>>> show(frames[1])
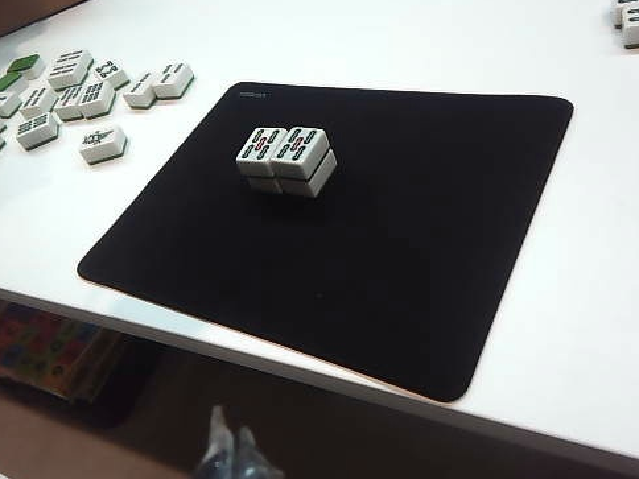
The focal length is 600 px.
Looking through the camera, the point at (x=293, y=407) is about one hundred thirty centimetres away.
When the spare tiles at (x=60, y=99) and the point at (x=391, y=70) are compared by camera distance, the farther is the spare tiles at (x=60, y=99).
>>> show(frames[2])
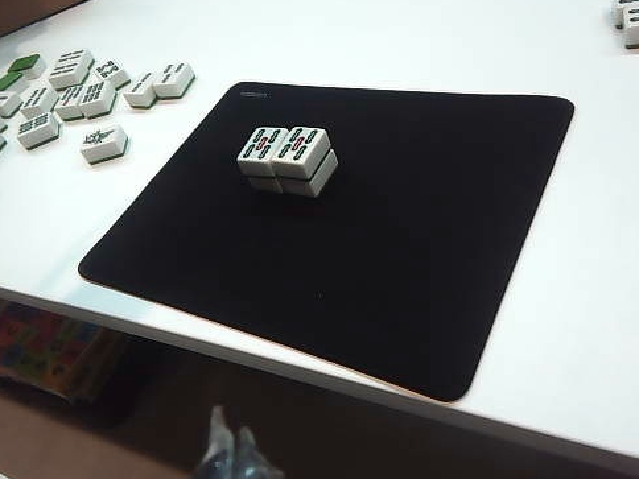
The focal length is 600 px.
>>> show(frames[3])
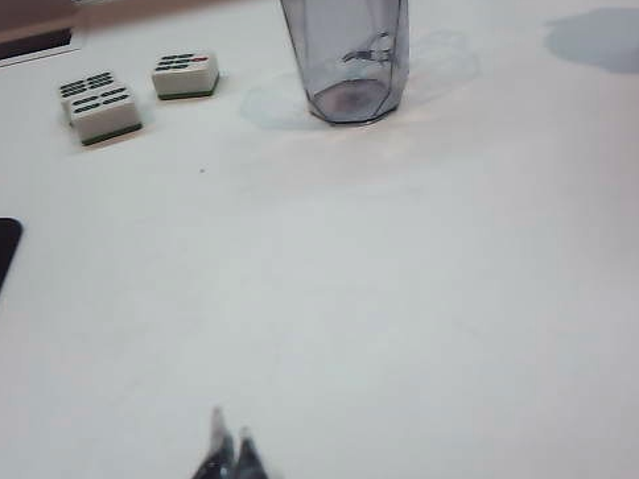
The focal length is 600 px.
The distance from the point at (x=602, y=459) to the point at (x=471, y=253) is ten centimetres.
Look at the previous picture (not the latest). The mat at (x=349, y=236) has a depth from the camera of forty-seven centimetres.
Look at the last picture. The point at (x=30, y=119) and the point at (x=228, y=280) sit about twenty-seven centimetres from each other.
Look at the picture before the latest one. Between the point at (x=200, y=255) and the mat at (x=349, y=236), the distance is thirteen centimetres.
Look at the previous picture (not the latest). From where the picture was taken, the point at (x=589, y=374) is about thirty-five centimetres away.
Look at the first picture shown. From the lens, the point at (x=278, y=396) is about one hundred thirty-three centimetres away.
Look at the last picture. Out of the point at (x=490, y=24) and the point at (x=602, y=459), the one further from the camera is the point at (x=490, y=24).
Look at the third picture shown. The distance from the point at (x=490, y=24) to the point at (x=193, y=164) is twenty-six centimetres.
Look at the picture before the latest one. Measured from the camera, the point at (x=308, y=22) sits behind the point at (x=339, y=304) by thirty centimetres.
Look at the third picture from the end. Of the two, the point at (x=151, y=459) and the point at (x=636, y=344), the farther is the point at (x=151, y=459).
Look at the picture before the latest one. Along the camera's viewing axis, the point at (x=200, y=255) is fifty-one centimetres out.
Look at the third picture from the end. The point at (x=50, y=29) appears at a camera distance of ninety-nine centimetres.
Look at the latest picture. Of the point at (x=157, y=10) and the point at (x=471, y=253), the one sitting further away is the point at (x=157, y=10).
